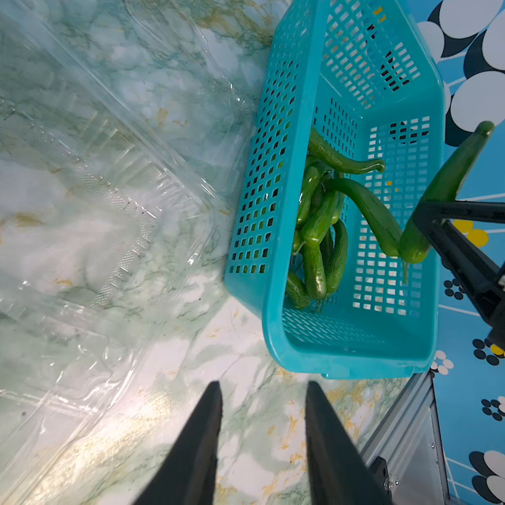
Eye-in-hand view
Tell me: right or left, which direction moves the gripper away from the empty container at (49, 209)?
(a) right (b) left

a

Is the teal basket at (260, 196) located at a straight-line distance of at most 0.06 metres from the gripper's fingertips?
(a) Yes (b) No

b

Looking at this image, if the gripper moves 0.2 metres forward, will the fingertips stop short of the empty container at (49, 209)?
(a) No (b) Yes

a

